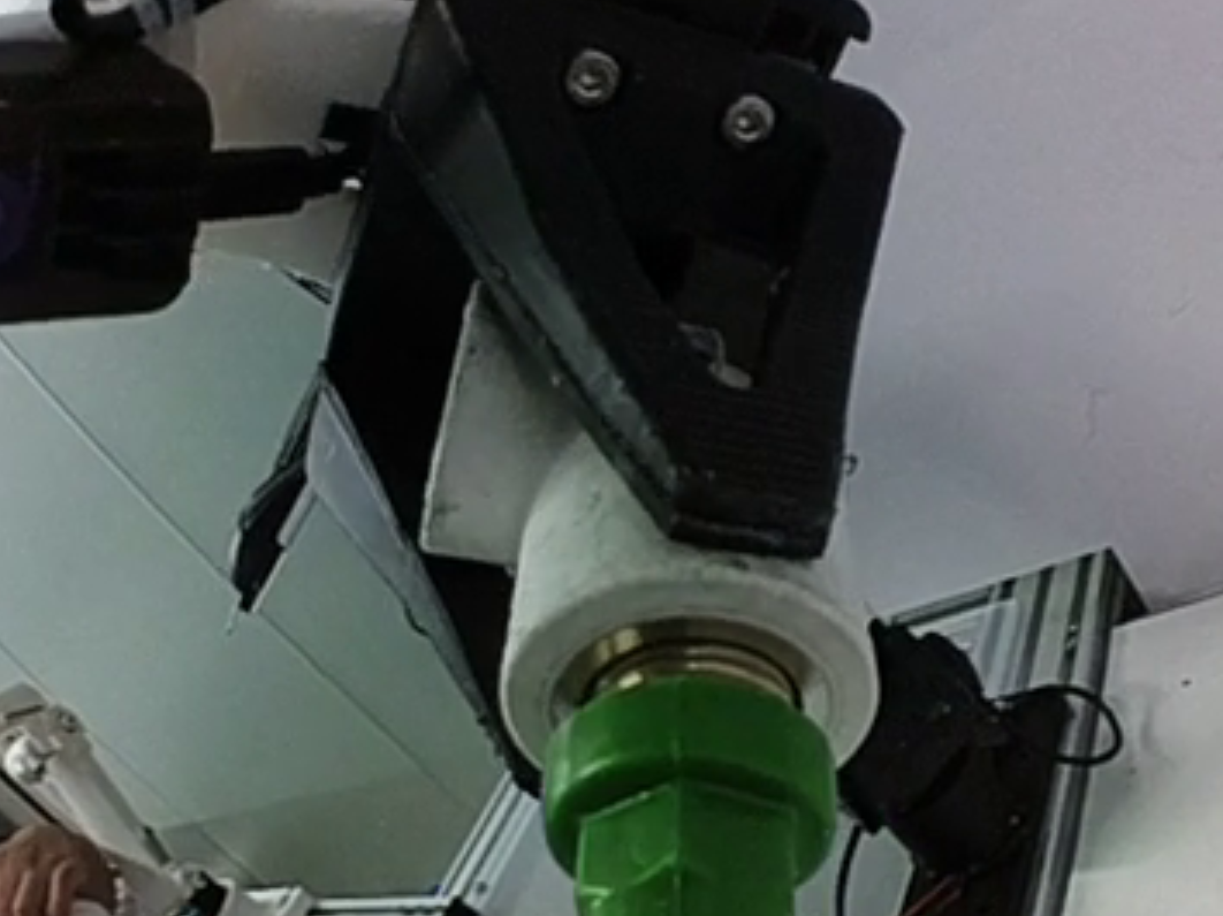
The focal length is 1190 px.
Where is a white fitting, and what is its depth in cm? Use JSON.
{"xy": [599, 568], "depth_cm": 10.5}
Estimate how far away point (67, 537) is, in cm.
203.5
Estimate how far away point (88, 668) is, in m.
2.379
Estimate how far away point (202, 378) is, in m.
1.550
